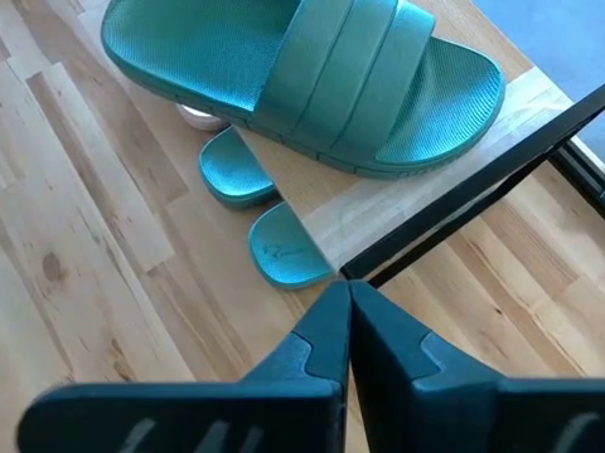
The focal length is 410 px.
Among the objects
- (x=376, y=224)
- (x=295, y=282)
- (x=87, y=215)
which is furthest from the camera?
(x=87, y=215)

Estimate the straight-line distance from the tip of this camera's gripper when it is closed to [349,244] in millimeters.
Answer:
139

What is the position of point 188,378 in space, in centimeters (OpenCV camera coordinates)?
(-10.3, 13.7, 37.2)

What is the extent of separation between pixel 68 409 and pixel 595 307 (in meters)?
0.448

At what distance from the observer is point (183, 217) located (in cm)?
41.7

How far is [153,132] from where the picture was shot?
448 millimetres

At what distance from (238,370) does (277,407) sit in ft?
1.178

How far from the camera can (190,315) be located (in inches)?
15.29

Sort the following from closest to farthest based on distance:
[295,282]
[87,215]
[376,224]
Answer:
[376,224], [295,282], [87,215]

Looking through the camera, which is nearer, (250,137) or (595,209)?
(250,137)

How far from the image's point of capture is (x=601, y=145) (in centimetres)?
136.6

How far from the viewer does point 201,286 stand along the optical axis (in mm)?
396

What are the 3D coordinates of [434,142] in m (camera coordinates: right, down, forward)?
(0.078, -0.050, 0.241)

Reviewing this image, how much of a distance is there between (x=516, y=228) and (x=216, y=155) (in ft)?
0.989

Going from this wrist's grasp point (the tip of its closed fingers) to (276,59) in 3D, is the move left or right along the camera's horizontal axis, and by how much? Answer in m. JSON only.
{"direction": "left", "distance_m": 0.027}

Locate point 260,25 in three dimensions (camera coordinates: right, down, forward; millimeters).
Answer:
(-27, -131, 267)

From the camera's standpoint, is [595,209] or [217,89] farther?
[595,209]

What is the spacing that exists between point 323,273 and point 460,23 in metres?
0.228

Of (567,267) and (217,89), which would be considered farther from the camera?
(567,267)

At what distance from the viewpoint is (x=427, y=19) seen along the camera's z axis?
0.232m

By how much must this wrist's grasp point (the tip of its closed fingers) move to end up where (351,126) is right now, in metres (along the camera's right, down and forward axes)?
(0.013, -0.074, 0.117)

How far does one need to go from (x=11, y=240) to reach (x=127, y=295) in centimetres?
13.9

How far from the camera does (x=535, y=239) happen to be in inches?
15.43

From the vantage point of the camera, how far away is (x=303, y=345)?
69mm

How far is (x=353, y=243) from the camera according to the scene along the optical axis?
247 millimetres

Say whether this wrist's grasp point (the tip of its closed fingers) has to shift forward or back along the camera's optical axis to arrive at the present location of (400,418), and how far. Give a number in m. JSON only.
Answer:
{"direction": "back", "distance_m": 0.045}

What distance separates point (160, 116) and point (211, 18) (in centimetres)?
20.7
